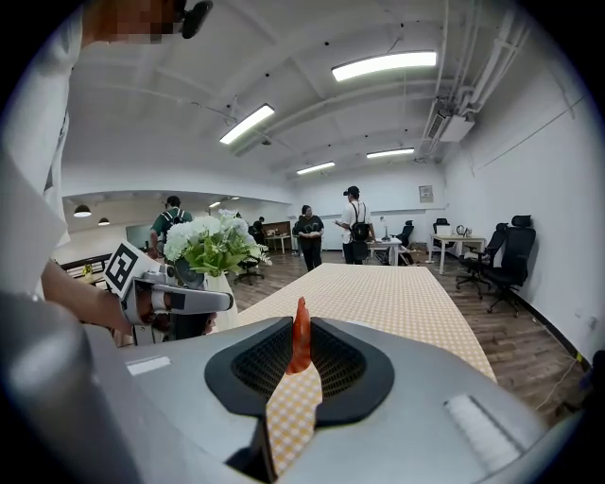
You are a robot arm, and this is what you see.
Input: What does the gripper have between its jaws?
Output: It is holding a small, slender orange-red object that stands upright and narrows toward the top.
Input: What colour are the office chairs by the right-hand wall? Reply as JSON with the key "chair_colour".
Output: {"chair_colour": "black"}
Input: how far away is the spot at (301, 334) from the camera in this shot
Output: approx. 0.3 ft
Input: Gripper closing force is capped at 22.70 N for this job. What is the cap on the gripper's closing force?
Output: The closing force is capped at 22.70 N.
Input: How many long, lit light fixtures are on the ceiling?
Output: There are four long lit fixtures on the ceiling.
